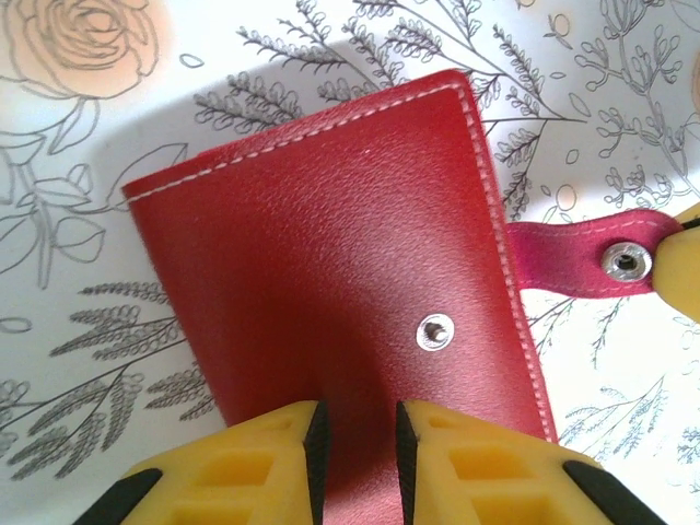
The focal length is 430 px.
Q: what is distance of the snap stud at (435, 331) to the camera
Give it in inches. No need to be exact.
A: 4 inches
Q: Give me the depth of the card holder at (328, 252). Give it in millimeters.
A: 86 millimeters
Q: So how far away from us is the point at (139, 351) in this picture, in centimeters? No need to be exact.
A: 9 centimeters
